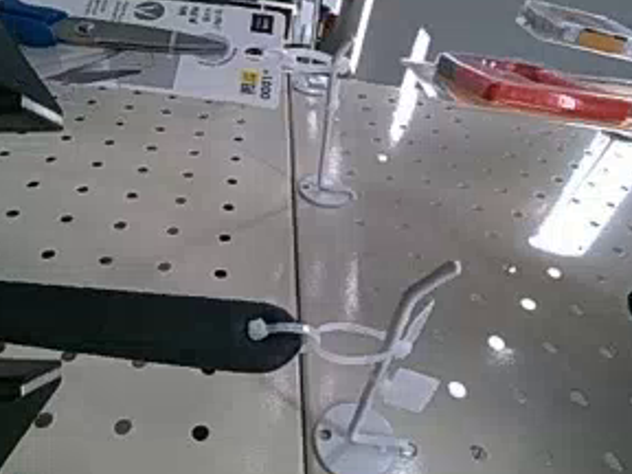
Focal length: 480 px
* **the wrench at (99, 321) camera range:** 4.6 in.
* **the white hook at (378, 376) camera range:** 5.8 in.
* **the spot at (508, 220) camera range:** 13.2 in.
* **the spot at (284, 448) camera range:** 7.0 in.
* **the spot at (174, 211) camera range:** 10.7 in.
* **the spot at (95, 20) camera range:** 9.4 in.
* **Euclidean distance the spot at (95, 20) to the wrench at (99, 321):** 7.6 in.
